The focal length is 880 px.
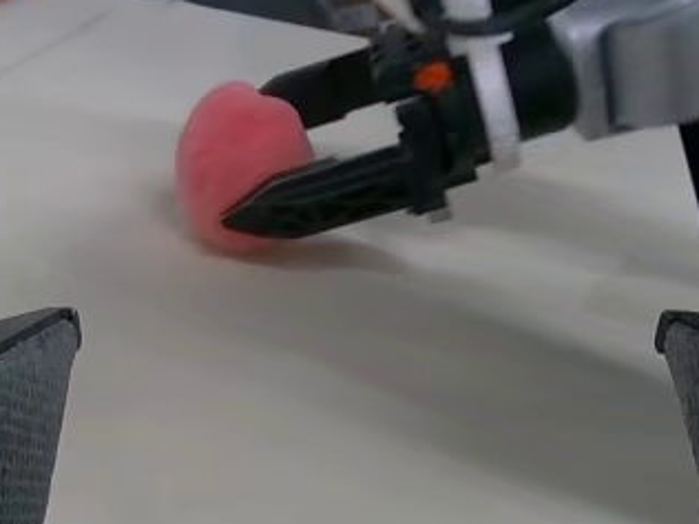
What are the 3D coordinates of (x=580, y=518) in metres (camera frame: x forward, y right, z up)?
(0.253, 0.066, -0.074)

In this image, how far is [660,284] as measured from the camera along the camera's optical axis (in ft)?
1.257

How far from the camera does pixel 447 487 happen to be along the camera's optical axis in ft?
0.839

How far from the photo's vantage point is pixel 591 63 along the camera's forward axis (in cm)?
32.0

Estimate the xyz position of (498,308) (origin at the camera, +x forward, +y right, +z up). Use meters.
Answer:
(0.347, 0.058, -0.018)

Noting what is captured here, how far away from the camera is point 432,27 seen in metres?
0.319

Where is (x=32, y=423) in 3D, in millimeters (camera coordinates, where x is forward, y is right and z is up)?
(84, -31, -16)

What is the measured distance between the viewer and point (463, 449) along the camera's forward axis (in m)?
0.271

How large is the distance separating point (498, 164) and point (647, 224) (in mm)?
138

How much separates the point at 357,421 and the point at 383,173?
0.321 ft

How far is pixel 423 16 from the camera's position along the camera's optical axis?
0.320 metres

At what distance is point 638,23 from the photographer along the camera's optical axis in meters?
0.310

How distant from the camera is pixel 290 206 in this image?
0.331m

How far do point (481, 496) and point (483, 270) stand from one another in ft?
0.437

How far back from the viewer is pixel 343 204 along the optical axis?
0.330 meters

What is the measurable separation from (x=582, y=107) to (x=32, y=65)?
0.329m

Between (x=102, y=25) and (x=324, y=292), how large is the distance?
1.133ft
